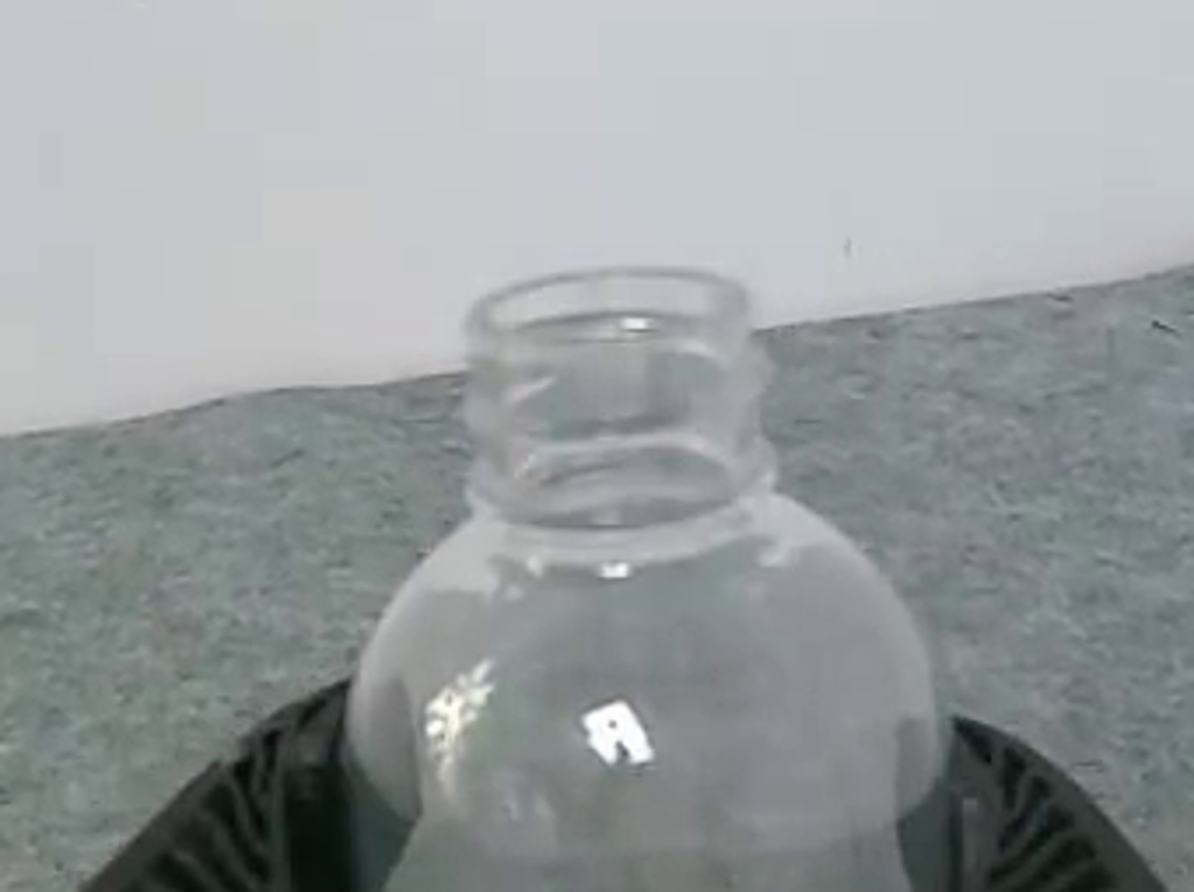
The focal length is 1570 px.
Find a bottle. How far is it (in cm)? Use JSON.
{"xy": [649, 736], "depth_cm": 10.9}
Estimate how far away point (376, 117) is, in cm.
49.9
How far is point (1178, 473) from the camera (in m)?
0.504
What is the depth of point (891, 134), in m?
0.578
